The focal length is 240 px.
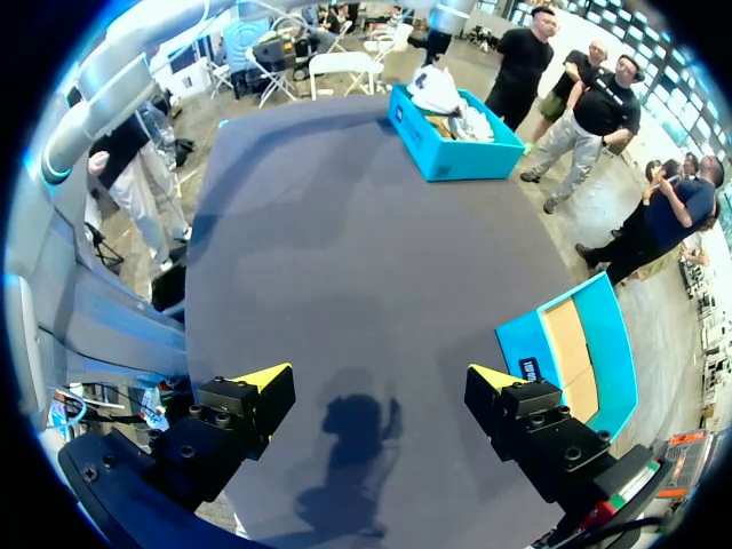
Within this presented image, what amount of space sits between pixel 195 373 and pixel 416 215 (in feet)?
2.002

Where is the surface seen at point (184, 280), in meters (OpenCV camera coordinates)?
(-0.969, -0.001, 0.895)

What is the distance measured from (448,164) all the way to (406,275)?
31.7cm

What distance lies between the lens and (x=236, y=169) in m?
0.566

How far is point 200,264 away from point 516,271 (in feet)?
2.475

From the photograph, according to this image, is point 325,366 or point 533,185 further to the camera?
point 533,185

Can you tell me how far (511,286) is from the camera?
0.504 metres

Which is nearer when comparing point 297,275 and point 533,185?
point 297,275

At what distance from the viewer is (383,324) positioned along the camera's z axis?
0.444m

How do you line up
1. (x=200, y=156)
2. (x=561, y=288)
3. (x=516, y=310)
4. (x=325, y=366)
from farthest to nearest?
1. (x=200, y=156)
2. (x=561, y=288)
3. (x=516, y=310)
4. (x=325, y=366)

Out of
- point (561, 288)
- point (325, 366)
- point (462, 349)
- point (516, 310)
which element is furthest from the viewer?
point (561, 288)

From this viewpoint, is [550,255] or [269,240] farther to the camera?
[550,255]

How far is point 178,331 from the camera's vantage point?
66.2cm

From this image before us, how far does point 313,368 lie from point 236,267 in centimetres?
27.6

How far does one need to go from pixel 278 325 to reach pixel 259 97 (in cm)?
331.1

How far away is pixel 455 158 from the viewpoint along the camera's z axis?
1.747 feet

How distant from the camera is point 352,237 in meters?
0.509

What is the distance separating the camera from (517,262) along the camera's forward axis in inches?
20.94

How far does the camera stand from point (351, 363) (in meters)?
0.411

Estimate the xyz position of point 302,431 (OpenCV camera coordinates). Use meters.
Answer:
(-0.140, 0.268, 0.351)

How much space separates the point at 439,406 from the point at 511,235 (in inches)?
18.05

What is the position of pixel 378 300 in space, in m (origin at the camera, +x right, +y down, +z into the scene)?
(-0.007, 0.037, 0.461)

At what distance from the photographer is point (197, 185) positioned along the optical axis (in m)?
1.499
